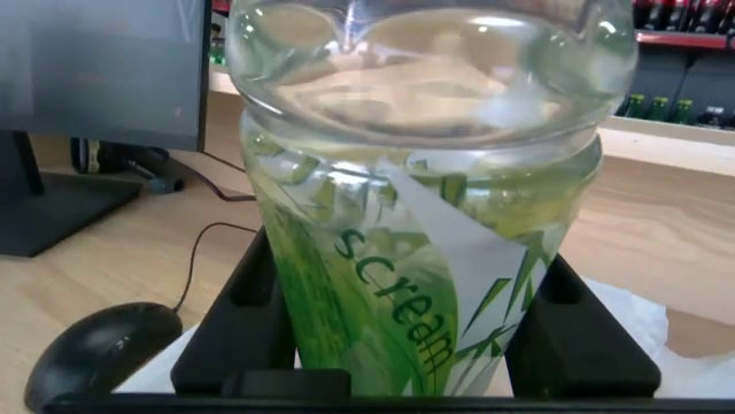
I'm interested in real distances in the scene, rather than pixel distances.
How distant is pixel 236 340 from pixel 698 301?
1.487 ft

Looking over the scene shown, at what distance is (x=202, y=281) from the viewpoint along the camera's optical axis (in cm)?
33.3

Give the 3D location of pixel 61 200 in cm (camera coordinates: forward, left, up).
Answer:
(42.3, 34.9, 0.5)

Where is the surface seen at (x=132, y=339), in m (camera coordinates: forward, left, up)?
(0.241, 0.152, -0.088)

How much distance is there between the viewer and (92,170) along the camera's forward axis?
0.518m

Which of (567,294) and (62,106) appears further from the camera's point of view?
(62,106)

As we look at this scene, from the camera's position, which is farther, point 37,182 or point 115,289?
point 37,182

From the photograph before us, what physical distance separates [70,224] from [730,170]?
550mm

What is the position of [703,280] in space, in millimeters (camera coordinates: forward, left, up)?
(350, -317, -71)

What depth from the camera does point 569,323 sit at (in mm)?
72

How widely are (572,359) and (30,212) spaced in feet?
1.686

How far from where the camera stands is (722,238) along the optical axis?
0.333 m

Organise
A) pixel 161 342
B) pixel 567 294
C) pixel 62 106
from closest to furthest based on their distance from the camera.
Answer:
pixel 567 294, pixel 161 342, pixel 62 106

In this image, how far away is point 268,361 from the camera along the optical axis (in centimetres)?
6.7

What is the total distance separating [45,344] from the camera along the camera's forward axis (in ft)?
0.827

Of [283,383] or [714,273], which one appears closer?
[283,383]

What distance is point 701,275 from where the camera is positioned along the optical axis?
1.146 ft

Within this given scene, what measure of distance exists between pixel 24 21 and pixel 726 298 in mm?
700

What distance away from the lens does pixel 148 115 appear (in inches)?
13.69

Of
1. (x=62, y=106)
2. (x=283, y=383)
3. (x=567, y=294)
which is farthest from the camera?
(x=62, y=106)

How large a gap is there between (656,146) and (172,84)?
15.23 inches

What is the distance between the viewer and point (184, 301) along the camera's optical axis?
304 mm

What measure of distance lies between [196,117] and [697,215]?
18.33 inches
